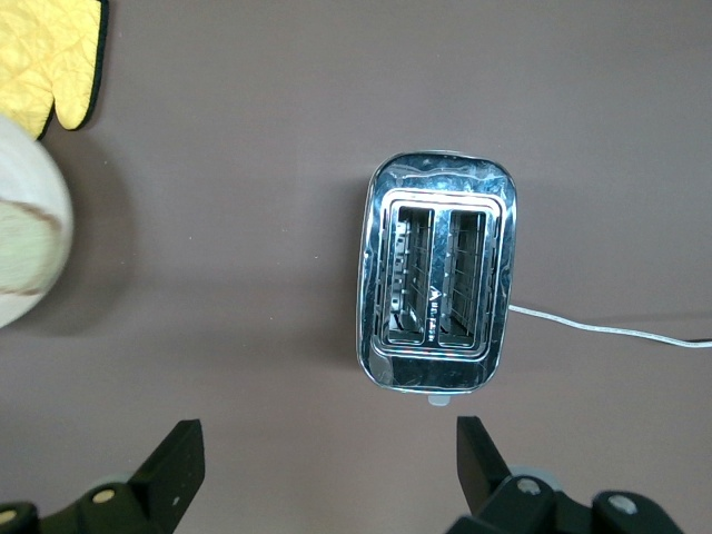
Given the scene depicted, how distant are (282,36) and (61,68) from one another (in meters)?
0.300

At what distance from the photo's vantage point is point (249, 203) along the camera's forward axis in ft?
1.985

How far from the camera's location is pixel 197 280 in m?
0.614

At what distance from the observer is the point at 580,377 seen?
2.058 ft

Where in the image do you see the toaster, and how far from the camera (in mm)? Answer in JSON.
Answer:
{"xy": [436, 288], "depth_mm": 436}

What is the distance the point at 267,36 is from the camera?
1.922 ft

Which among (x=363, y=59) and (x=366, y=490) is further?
(x=366, y=490)

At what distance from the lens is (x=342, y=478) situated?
0.643 metres

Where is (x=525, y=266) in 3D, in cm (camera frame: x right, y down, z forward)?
(23.8, -0.3, 61.3)

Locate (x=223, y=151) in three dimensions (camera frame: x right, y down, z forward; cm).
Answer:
(-18.9, -16.3, 59.9)

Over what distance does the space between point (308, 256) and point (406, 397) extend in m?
0.251

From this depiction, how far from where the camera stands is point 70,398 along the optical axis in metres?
0.630

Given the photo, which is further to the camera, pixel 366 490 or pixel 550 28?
pixel 366 490

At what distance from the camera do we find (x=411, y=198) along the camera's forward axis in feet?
1.397

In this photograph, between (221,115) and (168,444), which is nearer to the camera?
(168,444)

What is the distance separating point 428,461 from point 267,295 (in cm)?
34.3

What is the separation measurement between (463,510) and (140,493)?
652 mm

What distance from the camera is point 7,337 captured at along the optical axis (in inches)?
24.43
